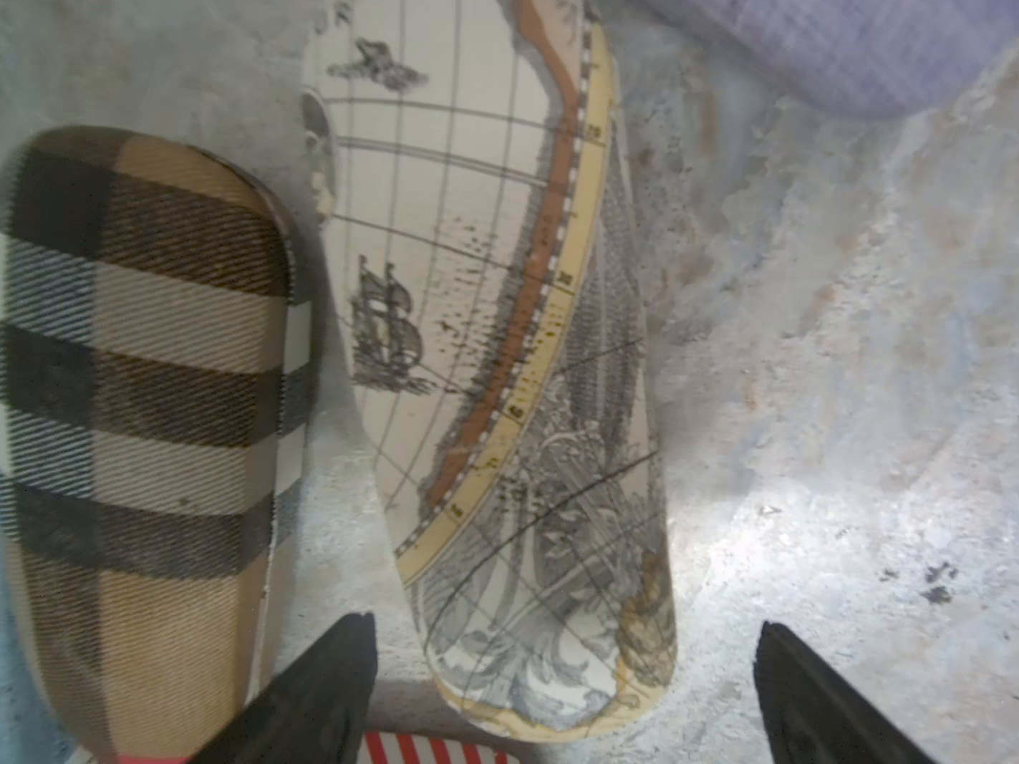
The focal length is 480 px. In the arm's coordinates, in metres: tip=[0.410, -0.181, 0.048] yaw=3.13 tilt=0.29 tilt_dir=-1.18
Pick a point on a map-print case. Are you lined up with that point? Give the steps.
Map-print case: pixel (484, 276)
Going straight down, the gripper lands at: (571, 626)
Gap right in the image ~ -0.014 m
Gap up in the image ~ 0.065 m
Image right, in the arm's axes = (cos(yaw), sin(yaw)) = (cos(3.13), sin(3.13)) = (-1.000, 0.012)
Image up, in the arm's axes = (-sin(yaw), cos(yaw)) = (-0.012, -1.000)
Move = gap right * image right + gap up * image up = -0.014 * (-1.000, 0.012) + 0.065 * (-0.012, -1.000) = (0.013, -0.065) m
Target = tip + move = (0.410, -0.181) + (0.013, -0.065) = (0.423, -0.246) m
Length of the move = sqrt(0.013**2 + (-0.065)**2) = 0.066 m
Lined up (within 0.02 m)? 0.066 >= 0.02, so no
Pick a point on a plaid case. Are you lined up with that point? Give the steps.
Plaid case: pixel (142, 388)
Going straight down, the gripper lands at: (571, 626)
Gap right in the image ~ -0.087 m
Gap up in the image ~ 0.044 m
Image right, in the arm's axes = (cos(yaw), sin(yaw)) = (cos(3.13), sin(3.13)) = (-1.000, 0.012)
Image up, in the arm's axes = (-sin(yaw), cos(yaw)) = (-0.012, -1.000)
Move = gap right * image right + gap up * image up = -0.087 * (-1.000, 0.012) + 0.044 * (-0.012, -1.000) = (0.086, -0.045) m
Target = tip + move = (0.410, -0.181) + (0.086, -0.045) = (0.496, -0.226) m
Length of the move = sqrt(0.086**2 + (-0.045)**2) = 0.097 m
Lined up (within 0.02 m)? 0.097 >= 0.02, so no
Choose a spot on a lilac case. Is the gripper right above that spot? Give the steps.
Lilac case: pixel (832, 1)
Going straight down, the gripper lands at: (571, 626)
Gap right in the image ~ 0.044 m
Gap up in the image ~ 0.108 m
Image right, in the arm's axes = (cos(yaw), sin(yaw)) = (cos(3.13), sin(3.13)) = (-1.000, 0.012)
Image up, in the arm's axes = (-sin(yaw), cos(yaw)) = (-0.012, -1.000)
Move = gap right * image right + gap up * image up = 0.044 * (-1.000, 0.012) + 0.108 * (-0.012, -1.000) = (-0.045, -0.107) m
Target = tip + move = (0.410, -0.181) + (-0.045, -0.107) = (0.365, -0.288) m
Length of the move = sqrt((-0.045)**2 + (-0.107)**2) = 0.116 m
Lined up (within 0.02 m)? 0.116 >= 0.02, so no
